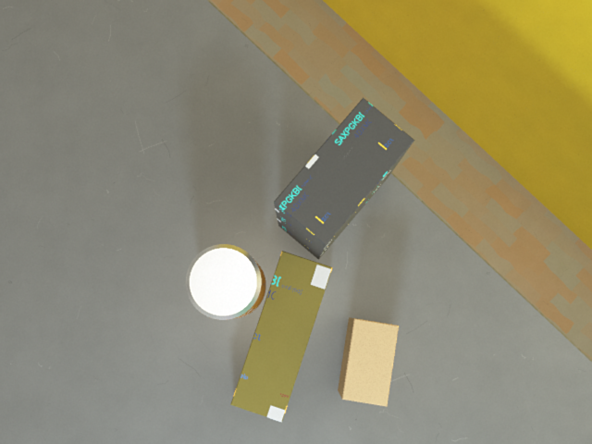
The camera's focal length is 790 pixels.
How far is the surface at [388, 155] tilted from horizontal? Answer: 0°.
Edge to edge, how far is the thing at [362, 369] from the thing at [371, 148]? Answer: 6.6 centimetres.
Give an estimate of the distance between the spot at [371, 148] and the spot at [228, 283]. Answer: 17.2 centimetres.
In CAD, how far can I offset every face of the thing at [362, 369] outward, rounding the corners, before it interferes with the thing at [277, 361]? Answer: 3.3 centimetres.
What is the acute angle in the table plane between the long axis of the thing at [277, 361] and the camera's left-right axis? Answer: 72°.
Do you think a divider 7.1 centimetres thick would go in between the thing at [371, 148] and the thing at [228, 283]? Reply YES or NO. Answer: NO.
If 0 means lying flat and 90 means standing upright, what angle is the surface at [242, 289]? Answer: 0°.
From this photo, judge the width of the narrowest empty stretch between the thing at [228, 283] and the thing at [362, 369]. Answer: 8.8 centimetres.
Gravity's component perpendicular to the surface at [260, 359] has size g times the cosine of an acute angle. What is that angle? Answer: 0°.
